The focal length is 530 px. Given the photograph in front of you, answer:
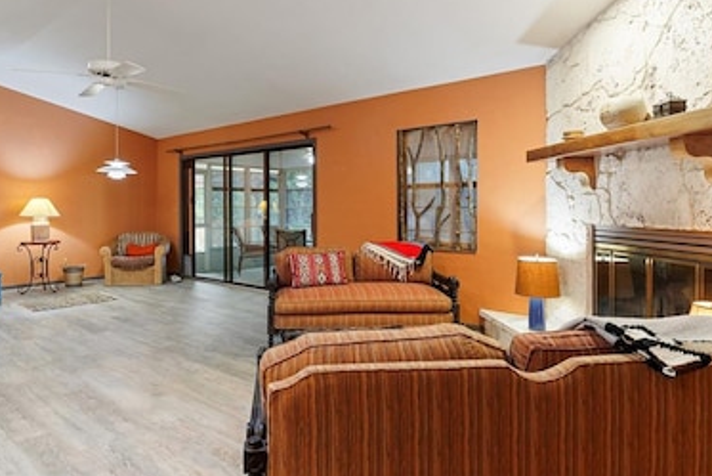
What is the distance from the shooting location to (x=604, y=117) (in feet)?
9.80

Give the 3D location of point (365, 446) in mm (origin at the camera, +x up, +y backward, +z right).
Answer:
(-517, -1366, 20)

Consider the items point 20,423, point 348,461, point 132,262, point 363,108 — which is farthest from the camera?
point 132,262

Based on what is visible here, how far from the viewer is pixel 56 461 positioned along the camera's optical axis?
99.9 inches

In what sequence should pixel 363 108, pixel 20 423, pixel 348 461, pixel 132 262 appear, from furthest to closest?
pixel 132 262 > pixel 363 108 > pixel 20 423 > pixel 348 461

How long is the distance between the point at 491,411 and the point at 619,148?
2.36 meters

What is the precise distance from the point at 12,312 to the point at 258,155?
3576 millimetres

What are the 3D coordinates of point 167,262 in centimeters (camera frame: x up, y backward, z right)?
(-39, -854, -309)

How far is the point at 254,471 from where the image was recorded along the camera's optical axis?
1.37 metres

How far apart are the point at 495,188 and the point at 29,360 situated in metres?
4.14

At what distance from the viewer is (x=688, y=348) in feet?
4.94

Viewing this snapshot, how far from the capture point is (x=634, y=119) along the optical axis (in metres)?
2.84

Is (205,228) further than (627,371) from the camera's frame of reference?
Yes

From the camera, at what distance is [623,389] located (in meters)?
1.48

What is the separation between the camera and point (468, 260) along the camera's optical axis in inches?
204

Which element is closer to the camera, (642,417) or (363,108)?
(642,417)

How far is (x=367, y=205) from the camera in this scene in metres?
5.95

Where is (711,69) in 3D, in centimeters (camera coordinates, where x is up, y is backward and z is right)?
(83, -270, 174)

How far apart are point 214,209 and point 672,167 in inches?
257

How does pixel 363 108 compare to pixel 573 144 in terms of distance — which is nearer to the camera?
pixel 573 144

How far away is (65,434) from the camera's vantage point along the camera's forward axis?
2.82 metres

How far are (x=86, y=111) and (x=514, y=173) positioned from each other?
6401 mm

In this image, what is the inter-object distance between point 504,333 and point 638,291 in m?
1.20
